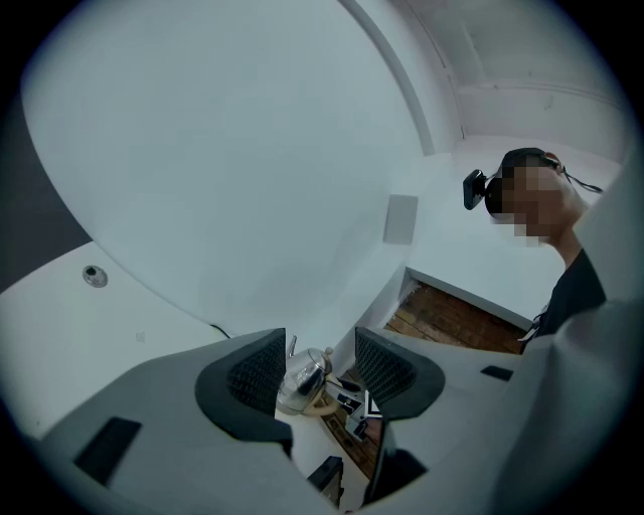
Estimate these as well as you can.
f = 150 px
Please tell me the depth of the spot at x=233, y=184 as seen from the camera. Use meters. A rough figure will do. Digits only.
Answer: 0.35
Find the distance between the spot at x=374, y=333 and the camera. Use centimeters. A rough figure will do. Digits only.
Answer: 8
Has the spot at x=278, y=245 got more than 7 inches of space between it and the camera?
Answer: yes
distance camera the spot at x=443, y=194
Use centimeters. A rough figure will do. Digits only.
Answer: 65
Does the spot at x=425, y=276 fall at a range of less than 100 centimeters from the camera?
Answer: yes
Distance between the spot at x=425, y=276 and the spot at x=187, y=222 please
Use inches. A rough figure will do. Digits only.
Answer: 33
